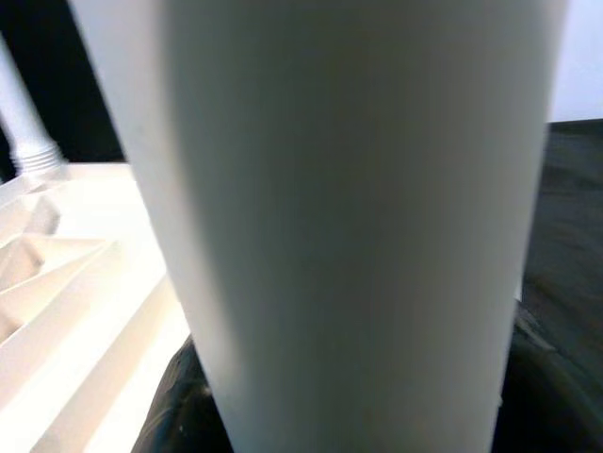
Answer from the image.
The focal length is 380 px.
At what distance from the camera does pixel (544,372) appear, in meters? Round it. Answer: 0.06 m.
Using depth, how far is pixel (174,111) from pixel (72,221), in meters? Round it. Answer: 0.38 m.
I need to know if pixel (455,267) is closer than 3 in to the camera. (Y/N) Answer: Y.
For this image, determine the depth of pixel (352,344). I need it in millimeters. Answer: 55 mm.
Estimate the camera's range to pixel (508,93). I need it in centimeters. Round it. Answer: 5 cm.
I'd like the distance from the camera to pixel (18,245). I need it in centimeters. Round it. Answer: 33 cm.
